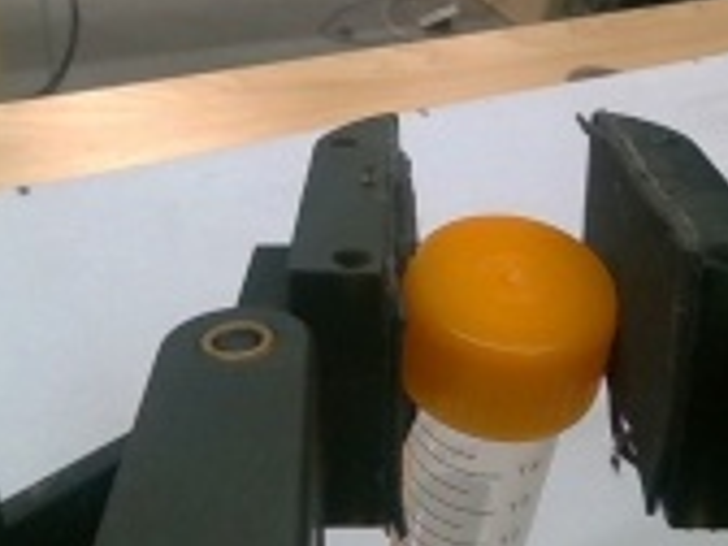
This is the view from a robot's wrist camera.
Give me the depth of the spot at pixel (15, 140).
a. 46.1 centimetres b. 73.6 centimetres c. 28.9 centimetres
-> a
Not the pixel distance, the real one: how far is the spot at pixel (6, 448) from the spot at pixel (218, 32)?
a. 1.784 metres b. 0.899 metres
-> a
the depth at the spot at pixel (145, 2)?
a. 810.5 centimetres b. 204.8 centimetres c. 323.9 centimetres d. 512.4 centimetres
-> b
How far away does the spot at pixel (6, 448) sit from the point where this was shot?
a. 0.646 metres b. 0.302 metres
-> b
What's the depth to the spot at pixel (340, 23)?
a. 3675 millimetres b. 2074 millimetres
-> b
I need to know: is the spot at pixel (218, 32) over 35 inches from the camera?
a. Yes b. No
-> a
